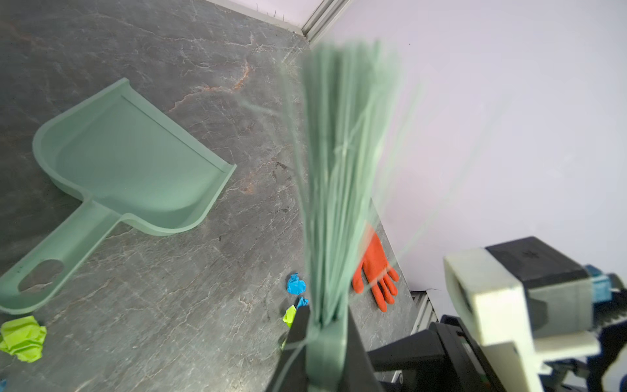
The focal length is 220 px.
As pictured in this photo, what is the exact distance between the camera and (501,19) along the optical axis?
38.4 centimetres

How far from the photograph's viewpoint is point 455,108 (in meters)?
0.456

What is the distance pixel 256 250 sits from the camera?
0.985 ft

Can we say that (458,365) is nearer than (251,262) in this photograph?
Yes

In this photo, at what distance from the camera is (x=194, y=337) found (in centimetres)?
22.8

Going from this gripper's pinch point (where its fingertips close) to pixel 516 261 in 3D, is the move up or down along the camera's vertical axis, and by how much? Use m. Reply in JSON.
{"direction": "up", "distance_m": 0.022}

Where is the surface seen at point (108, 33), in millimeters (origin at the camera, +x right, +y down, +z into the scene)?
(-240, -172, 253)

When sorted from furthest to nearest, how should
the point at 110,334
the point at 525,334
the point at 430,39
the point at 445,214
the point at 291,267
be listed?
the point at 445,214 > the point at 430,39 > the point at 291,267 > the point at 110,334 > the point at 525,334

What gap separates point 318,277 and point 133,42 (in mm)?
358

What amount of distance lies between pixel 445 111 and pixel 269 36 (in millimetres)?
396

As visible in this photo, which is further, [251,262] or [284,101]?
[284,101]

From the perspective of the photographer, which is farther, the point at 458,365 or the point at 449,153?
the point at 449,153

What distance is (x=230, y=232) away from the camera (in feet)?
0.930

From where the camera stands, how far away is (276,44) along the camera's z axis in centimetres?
45.6

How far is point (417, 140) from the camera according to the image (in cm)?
51.3

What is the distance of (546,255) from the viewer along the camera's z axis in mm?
97

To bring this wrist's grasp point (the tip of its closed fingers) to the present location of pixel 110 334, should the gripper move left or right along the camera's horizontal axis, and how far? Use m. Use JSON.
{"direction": "left", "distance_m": 0.176}

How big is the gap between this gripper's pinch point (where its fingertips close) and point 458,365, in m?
0.108

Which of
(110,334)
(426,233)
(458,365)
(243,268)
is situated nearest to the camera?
(458,365)

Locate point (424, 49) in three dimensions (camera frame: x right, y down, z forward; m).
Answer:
(0.224, -0.281, 0.461)

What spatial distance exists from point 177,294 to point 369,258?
32.0 centimetres

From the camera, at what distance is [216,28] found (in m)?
0.361

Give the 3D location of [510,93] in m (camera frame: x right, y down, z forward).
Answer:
(0.353, -0.171, 0.402)

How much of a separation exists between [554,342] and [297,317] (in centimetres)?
10.9

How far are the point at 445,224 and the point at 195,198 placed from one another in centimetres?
52.5

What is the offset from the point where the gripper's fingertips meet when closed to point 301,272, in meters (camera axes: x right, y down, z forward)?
(-0.023, 0.064, 0.247)

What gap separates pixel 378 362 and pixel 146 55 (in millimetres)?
388
